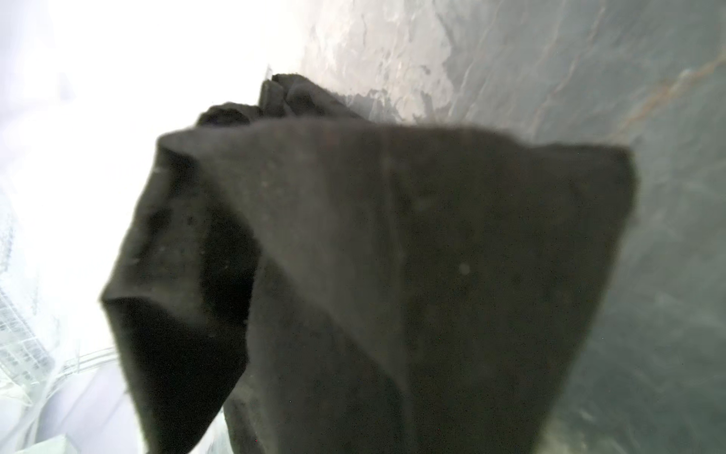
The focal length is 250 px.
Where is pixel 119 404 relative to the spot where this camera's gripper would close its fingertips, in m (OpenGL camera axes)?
(-0.676, -0.416, -0.610)

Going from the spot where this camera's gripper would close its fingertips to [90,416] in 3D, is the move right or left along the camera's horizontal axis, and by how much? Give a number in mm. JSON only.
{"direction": "left", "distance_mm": 712}

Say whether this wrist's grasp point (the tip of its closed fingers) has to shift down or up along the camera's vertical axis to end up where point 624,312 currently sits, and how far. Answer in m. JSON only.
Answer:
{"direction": "up", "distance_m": 0.027}

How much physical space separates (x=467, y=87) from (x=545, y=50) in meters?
0.023

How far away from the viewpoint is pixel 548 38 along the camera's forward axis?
0.071 meters

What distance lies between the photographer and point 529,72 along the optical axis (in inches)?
2.96

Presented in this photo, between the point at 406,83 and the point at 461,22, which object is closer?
the point at 461,22

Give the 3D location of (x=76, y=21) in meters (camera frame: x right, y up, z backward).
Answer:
(-0.371, 0.246, -0.330)

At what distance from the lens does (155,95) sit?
1.359 ft

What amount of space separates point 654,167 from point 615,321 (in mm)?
43

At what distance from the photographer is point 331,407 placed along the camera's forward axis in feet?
0.210

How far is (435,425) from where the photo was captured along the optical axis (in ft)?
0.224

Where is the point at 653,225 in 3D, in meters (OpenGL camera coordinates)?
(0.078, 0.000, -0.067)

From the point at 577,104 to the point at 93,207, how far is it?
0.710 meters

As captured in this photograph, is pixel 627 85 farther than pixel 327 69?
No

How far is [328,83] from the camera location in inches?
6.19

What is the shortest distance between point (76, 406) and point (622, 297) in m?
1.095

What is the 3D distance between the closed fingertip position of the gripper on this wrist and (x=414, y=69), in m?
0.113

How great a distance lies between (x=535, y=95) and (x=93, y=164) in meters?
0.637

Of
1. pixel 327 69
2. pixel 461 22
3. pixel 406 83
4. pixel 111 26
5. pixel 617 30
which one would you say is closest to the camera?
pixel 617 30

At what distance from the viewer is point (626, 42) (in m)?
0.060

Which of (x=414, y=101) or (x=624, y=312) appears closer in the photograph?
(x=624, y=312)

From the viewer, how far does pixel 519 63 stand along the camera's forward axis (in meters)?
0.077

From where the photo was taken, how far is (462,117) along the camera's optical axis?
0.300 ft

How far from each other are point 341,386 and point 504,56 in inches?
4.21

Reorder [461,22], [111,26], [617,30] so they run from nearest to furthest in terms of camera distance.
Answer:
[617,30]
[461,22]
[111,26]

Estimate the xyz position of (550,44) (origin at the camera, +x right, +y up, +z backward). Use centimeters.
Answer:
(5.3, 4.6, -7.0)
